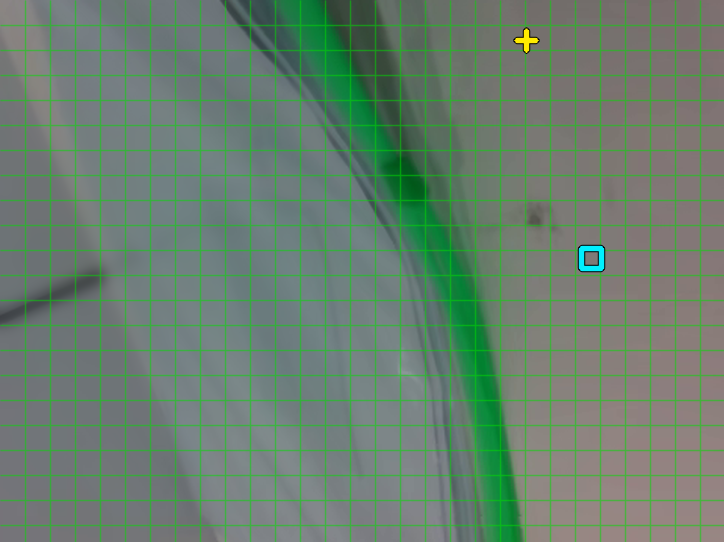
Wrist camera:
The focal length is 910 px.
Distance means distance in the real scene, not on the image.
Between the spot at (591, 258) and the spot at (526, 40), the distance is 1.9 in.
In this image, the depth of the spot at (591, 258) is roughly 7.6 in.
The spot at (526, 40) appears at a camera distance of 7.2 in.
